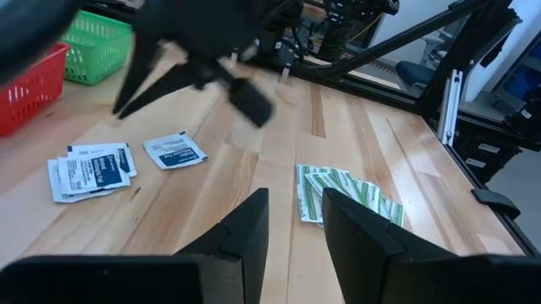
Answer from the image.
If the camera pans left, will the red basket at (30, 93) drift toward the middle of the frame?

Yes.

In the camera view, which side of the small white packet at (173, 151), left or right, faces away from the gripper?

Left.

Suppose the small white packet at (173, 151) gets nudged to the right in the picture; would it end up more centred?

Yes.

